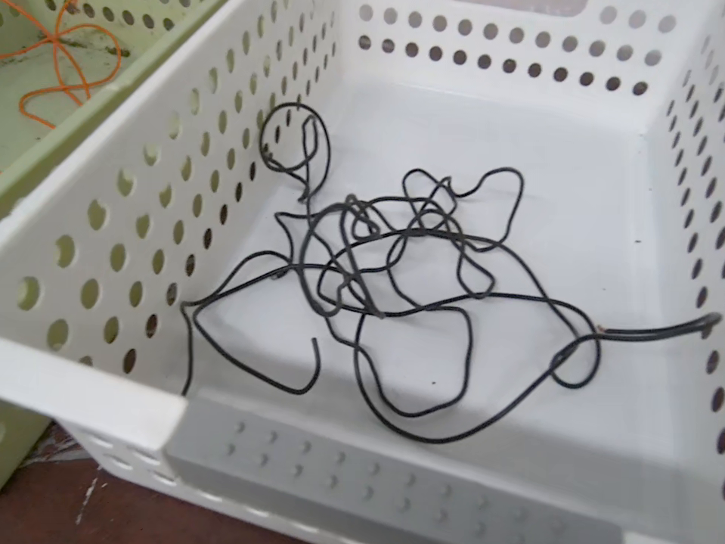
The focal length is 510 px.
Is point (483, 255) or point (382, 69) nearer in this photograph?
point (483, 255)

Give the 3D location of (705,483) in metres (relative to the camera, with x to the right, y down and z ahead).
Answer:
(0.113, 0.065, 0.162)

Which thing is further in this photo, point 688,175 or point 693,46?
point 693,46

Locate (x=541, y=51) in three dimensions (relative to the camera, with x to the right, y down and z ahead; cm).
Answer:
(10.1, -11.5, 30.5)

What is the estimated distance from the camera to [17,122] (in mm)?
300

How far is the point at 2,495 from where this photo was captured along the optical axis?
0.532ft

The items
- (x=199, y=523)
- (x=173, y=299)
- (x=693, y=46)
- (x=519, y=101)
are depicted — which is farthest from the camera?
(x=519, y=101)

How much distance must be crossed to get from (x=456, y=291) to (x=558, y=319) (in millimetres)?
44

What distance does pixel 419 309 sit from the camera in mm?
213

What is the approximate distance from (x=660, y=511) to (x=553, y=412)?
0.145 feet

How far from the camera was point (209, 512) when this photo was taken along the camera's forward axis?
16.0 cm

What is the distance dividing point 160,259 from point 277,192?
9.4 cm

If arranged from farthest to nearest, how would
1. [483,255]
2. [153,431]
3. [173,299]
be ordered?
[483,255]
[173,299]
[153,431]

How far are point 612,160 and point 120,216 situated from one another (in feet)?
0.83

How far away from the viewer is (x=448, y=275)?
0.23 metres

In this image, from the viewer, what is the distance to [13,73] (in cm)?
33.7

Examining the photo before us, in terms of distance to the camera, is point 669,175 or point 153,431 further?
point 669,175

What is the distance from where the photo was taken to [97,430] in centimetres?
9.0

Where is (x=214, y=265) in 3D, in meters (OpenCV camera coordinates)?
(-0.060, -0.001, 0.209)

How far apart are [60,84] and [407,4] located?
8.47 inches

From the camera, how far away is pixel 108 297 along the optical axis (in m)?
0.15

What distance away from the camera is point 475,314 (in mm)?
216

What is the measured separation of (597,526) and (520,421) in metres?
0.10
